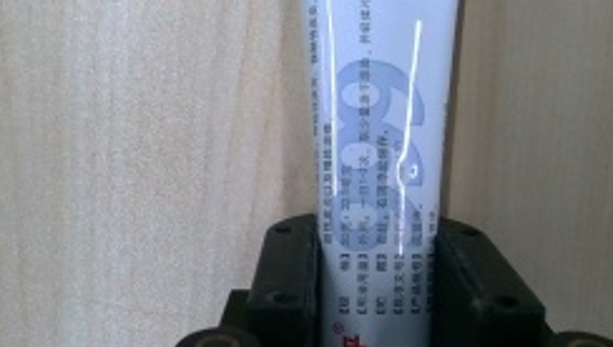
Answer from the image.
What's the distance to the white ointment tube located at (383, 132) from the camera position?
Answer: approx. 8.4cm
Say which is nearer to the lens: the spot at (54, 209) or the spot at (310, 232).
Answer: the spot at (310, 232)
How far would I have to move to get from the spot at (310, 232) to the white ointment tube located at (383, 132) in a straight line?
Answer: approx. 2.0cm
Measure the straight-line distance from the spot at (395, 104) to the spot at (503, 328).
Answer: approx. 3.6cm
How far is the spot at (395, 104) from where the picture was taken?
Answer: approx. 8.4cm
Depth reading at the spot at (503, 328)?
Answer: approx. 6.9cm
